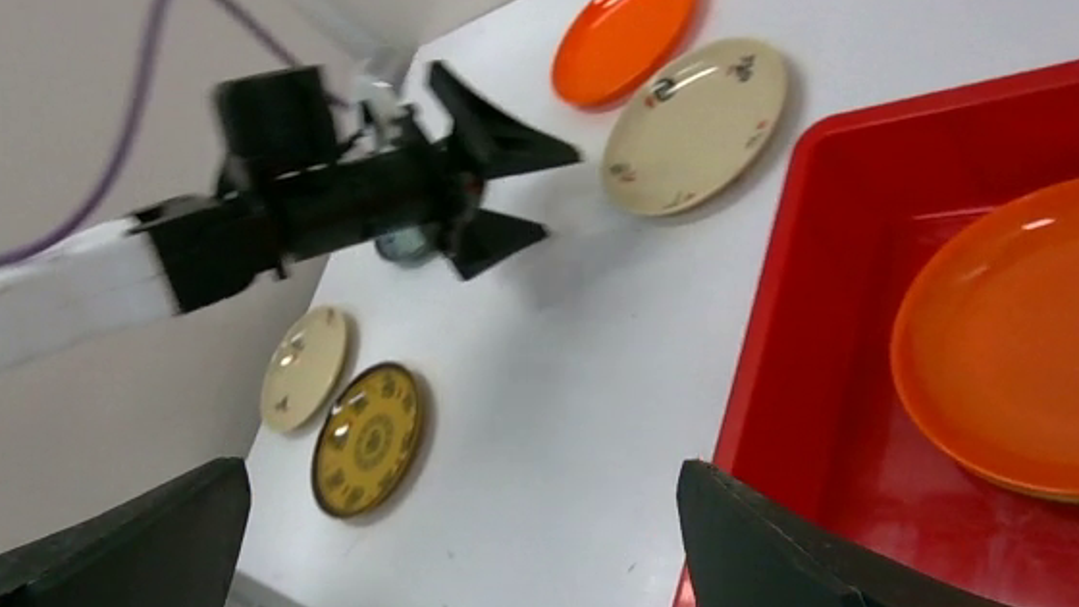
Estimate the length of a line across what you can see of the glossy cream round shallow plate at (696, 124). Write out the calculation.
Physical span ≈ 15.1 cm
Opposite edges: (617, 204), (772, 49)
Span in pixels = √((772 − 617)² + (204 − 49)²) = 219 px
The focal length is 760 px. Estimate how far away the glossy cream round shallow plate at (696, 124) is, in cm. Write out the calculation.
Depth = focal length × physical span ÷ span in pixels = 760 × 15.1 ÷ 219 = 52.4 cm
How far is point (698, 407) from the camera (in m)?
0.467
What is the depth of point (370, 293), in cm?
81.8
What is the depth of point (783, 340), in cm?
36.8
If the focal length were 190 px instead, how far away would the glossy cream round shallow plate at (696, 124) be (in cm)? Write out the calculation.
Depth = focal length × physical span ÷ span in pixels = 190 × 15.1 ÷ 219 = 13.1 cm
